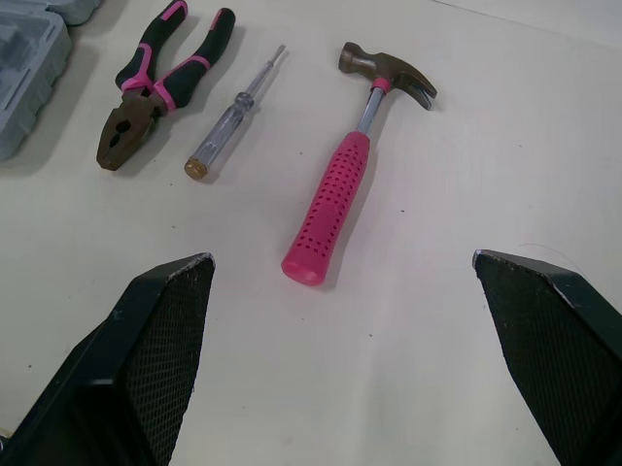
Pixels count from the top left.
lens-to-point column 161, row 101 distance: 23.6cm
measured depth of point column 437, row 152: 23.8cm
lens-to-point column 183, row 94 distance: 24.2cm
